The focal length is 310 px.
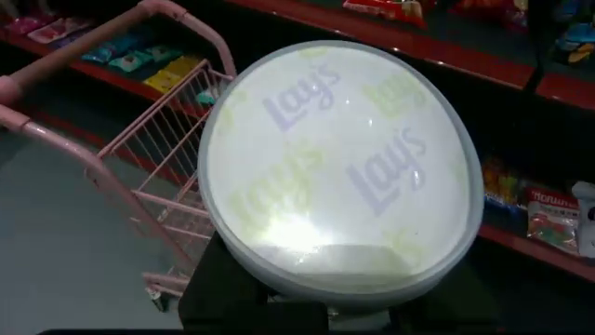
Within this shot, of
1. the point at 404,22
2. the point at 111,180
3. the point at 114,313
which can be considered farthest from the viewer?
the point at 114,313

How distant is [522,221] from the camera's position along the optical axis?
818 mm

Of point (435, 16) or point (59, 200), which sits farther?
point (59, 200)

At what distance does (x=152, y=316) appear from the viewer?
1089mm

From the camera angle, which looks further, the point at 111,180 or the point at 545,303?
the point at 545,303

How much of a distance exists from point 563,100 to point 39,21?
5.701 feet

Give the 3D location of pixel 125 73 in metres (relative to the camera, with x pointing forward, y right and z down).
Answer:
(1.069, -0.601, -0.355)

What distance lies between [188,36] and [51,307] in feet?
3.61

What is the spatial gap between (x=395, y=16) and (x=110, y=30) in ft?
1.77

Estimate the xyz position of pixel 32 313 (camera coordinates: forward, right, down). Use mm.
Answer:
(1079, -934, 487)

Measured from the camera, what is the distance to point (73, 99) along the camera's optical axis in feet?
5.29

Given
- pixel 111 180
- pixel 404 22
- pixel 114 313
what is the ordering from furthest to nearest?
1. pixel 114 313
2. pixel 404 22
3. pixel 111 180

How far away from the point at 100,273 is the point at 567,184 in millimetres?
1594

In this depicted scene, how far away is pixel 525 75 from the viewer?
1.779ft

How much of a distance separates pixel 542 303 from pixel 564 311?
0.07 m

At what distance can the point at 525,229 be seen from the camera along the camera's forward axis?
2.646 ft

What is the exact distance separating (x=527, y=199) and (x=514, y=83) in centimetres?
45.1

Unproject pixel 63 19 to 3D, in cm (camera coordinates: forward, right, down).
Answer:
(124.7, -95.9, -64.2)

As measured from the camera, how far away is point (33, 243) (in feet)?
3.99

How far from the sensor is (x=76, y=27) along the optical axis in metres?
1.22

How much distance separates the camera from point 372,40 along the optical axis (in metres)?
0.60

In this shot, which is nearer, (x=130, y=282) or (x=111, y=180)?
(x=111, y=180)

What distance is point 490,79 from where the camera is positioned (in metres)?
0.56
